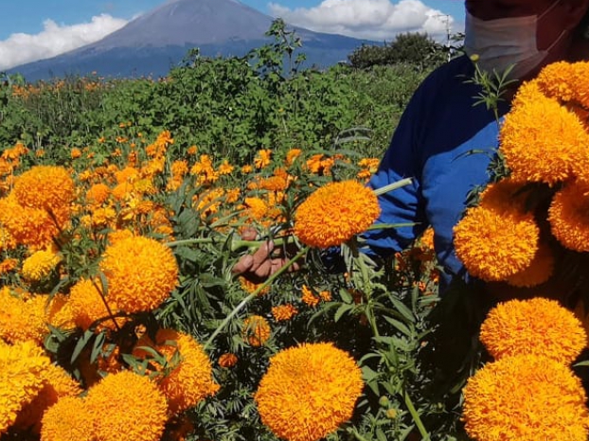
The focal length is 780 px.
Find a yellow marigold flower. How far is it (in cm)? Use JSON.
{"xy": [527, 414], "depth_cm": 62.3}
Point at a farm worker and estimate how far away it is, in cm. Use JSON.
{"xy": [451, 162], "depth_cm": 106.7}
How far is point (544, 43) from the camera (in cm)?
100.3
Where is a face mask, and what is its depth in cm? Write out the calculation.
Position in the image: (507, 43)
Endpoints: (462, 45), (560, 39)
Apparent size = sqrt((560 - 462)^2 + (45 - 39)^2) = 98 px
Actual size: about 12.7 cm
Distance = focal length * actual size / apparent size = 780 * 12.7 / 98 = 101.1 cm
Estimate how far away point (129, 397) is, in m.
0.77
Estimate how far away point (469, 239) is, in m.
0.68
